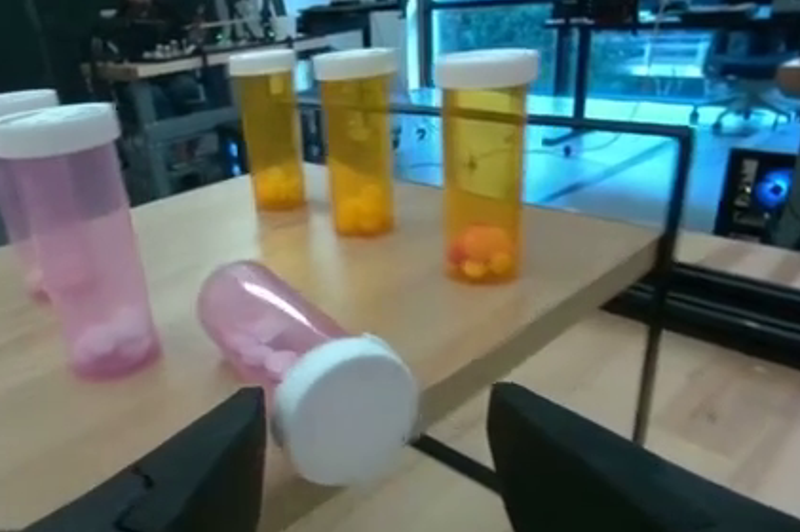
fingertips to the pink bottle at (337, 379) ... 1 centimeter
